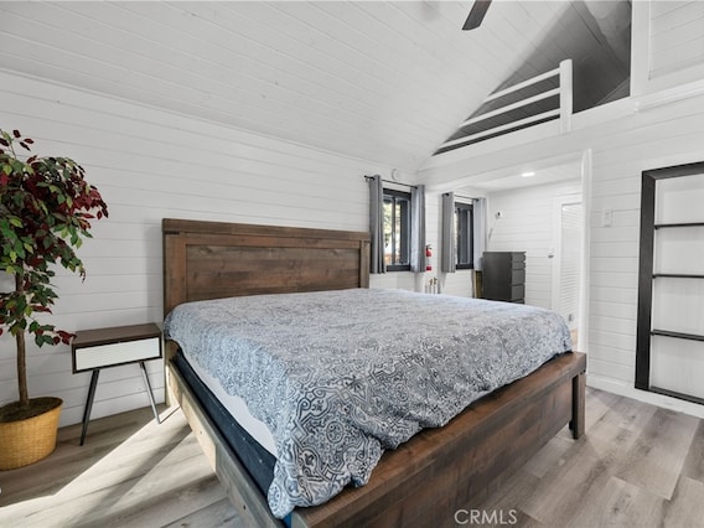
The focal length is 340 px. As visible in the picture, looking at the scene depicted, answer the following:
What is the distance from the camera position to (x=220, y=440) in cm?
143

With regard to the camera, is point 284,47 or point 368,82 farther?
point 368,82

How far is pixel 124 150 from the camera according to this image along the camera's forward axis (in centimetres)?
252

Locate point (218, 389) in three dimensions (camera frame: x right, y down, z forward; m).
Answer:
(-0.61, 0.58, 1.59)

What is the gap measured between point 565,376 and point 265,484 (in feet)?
5.44

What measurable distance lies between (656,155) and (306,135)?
115 inches

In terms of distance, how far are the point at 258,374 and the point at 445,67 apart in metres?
3.18

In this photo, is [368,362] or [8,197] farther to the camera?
[8,197]

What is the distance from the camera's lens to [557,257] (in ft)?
15.7

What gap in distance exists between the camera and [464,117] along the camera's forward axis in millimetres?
3791

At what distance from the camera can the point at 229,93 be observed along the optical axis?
2.74 metres

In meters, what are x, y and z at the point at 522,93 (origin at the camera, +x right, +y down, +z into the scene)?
(2.09, -2.08, 4.02)

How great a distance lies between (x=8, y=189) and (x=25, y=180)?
9 cm

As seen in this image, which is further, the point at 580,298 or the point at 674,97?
the point at 580,298

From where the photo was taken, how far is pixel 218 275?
2868mm

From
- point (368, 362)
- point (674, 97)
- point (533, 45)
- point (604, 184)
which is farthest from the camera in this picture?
point (533, 45)

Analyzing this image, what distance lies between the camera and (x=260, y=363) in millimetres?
1246

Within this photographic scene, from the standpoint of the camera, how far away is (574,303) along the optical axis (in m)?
5.11

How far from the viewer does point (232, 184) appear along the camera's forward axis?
9.91ft

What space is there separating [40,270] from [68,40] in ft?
4.61

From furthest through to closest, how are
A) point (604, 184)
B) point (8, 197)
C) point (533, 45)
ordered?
point (533, 45)
point (604, 184)
point (8, 197)

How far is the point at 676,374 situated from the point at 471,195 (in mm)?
3503

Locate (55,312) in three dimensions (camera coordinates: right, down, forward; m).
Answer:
(-1.92, 0.32, 2.30)
